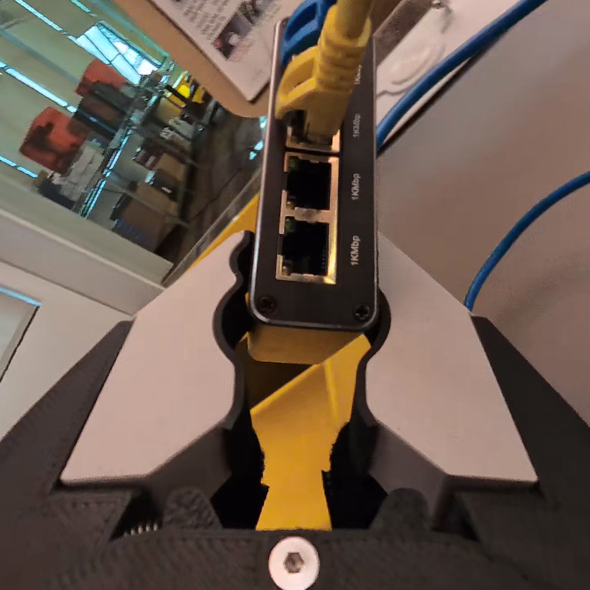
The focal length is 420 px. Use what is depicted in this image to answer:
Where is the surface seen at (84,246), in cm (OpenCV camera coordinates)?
(-166.3, -40.7, 339.4)

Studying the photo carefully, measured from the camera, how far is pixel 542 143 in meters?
0.309

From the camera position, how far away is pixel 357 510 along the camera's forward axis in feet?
0.873

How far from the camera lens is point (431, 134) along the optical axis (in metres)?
0.420

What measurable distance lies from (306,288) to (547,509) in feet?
0.180

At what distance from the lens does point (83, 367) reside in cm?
8.4

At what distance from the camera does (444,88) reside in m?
0.437

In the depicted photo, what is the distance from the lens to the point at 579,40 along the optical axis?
0.322 m

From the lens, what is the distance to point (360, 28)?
72mm

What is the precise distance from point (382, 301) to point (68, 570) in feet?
0.240

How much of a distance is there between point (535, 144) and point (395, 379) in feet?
1.038

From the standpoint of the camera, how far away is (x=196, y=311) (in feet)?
0.318

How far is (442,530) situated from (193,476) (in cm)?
4.0

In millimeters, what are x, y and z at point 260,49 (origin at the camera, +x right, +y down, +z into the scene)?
(-35, -247, 407)

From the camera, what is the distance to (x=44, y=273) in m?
3.269

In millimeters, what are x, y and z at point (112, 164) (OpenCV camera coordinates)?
(-1771, -1291, 4105)

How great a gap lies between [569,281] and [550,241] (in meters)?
0.034

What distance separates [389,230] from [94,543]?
0.381 metres
